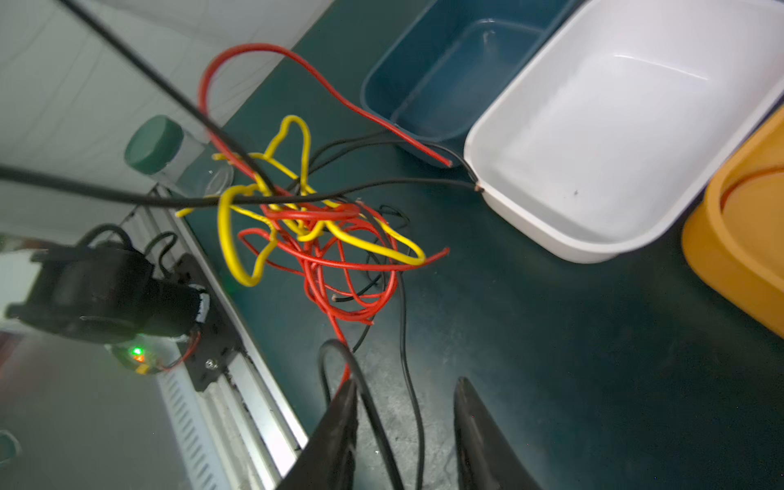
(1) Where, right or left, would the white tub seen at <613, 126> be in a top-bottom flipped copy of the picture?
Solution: Right.
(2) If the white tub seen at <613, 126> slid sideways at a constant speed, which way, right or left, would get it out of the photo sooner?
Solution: Right.
